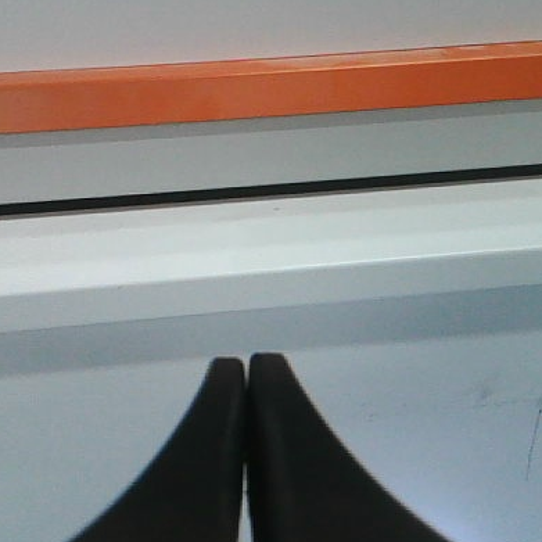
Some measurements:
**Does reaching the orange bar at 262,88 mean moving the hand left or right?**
right

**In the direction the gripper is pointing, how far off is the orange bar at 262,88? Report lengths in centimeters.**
20.1 centimeters

